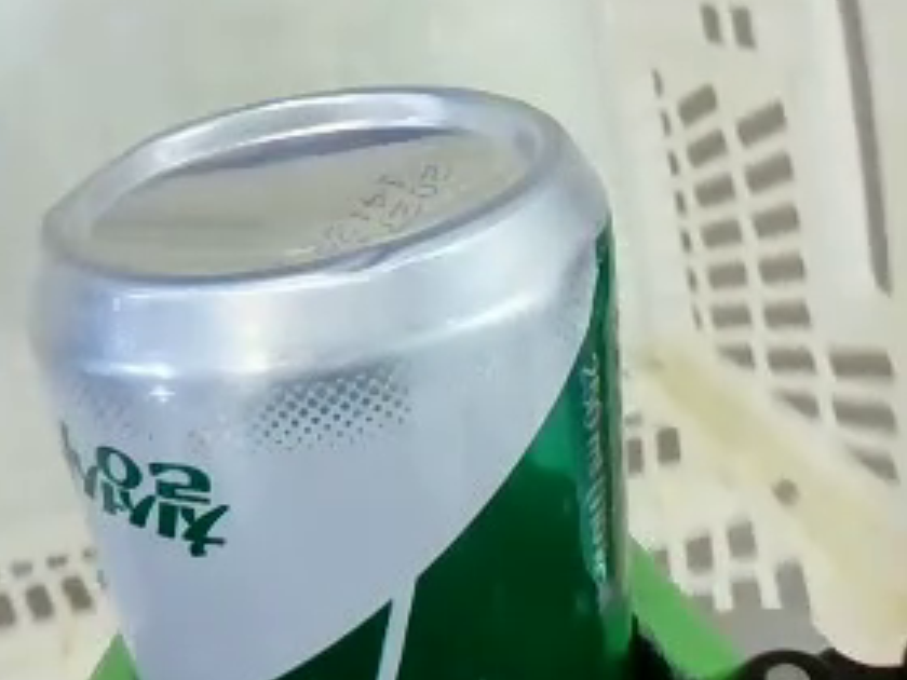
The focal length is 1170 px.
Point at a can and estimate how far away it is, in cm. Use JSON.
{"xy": [328, 351], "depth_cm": 9.1}
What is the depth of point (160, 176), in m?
0.114
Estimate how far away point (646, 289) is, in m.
0.373
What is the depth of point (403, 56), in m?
0.350
